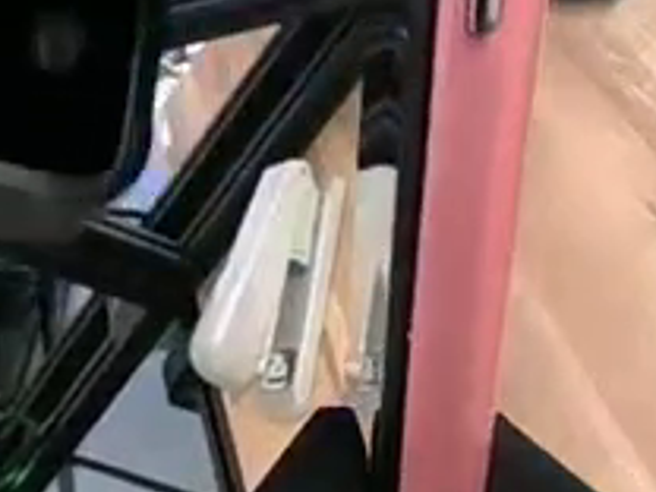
Prompt: I want to know how far pixel 348,351 is from the camera.
Options: 19 in | 11 in
Response: 19 in

Prompt: Pixel 275,316 closer than 10 in to the lens?
Options: Yes | No
Response: No

Prompt: Tell me the distance from the viewpoint to pixel 591,458.
Options: 43 in | 14 in | 24 in
Response: 14 in

Prompt: Out of pixel 86,209 and pixel 250,86, which one is the farther away?
Options: pixel 250,86 | pixel 86,209
Response: pixel 250,86

